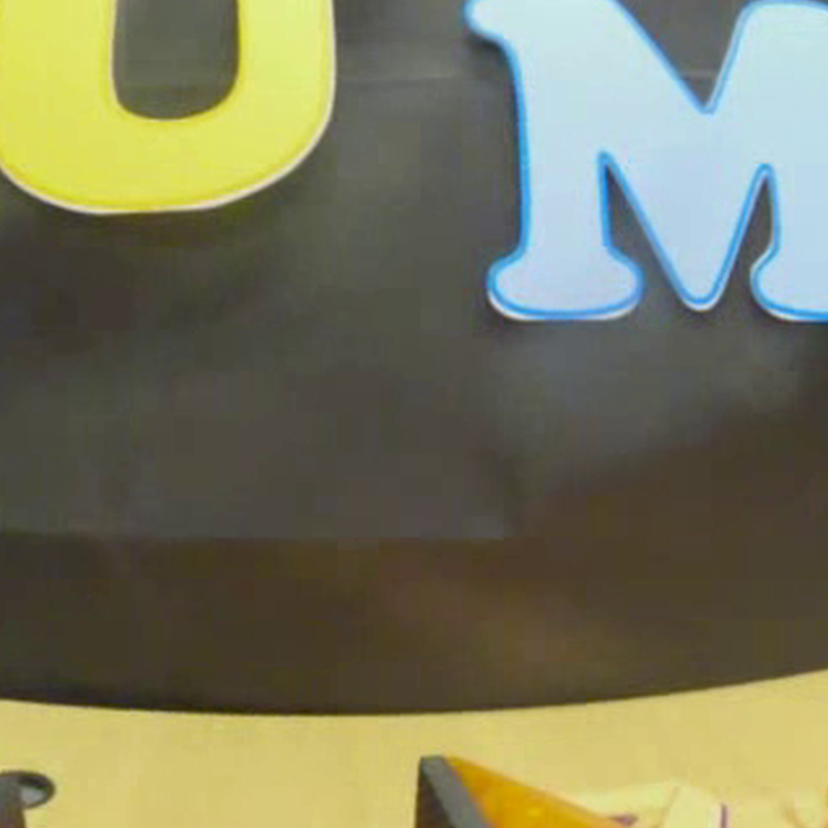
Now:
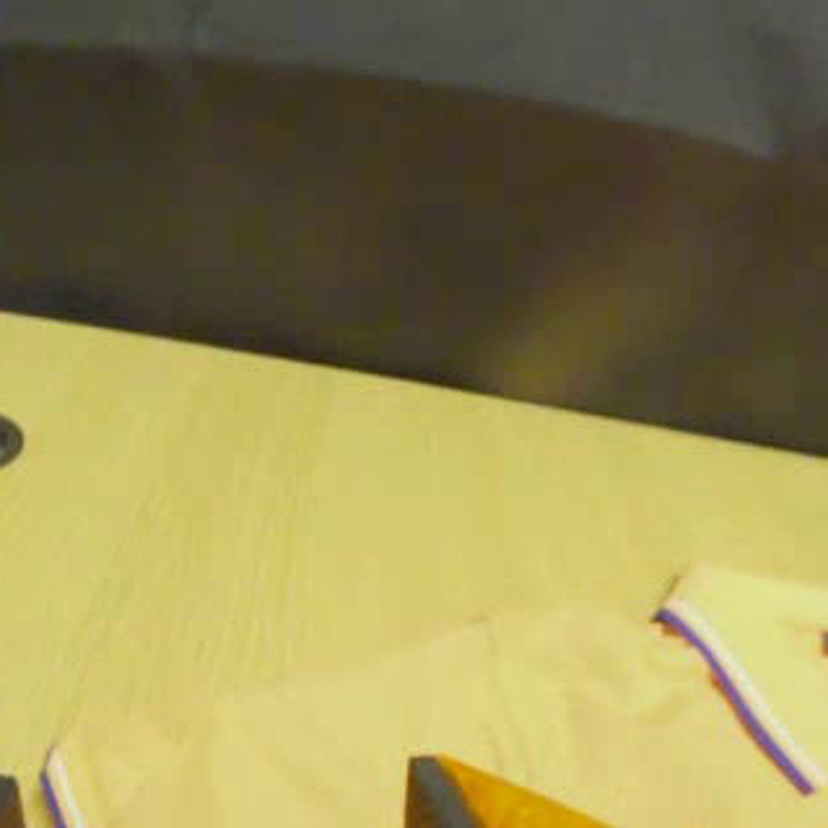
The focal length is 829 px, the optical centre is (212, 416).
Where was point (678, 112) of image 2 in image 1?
[438, 517]
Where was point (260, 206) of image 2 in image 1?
[181, 622]
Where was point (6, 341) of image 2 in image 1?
[28, 721]
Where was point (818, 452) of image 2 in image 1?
[609, 699]
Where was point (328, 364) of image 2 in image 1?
[245, 712]
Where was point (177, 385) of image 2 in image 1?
[148, 742]
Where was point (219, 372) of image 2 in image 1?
[173, 729]
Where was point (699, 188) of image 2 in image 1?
[463, 561]
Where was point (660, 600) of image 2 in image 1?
hidden
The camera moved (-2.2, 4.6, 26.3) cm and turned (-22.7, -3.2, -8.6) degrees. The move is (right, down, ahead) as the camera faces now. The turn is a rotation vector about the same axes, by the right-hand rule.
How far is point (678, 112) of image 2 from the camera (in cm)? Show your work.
Same point in image 1: (438, 517)
Lens distortion: too large to triangulate
Estimated depth ≈ 35.1 cm
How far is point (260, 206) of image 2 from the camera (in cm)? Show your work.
Same point in image 1: (181, 622)
Lens distortion: too large to triangulate
Estimated depth ≈ 43.2 cm
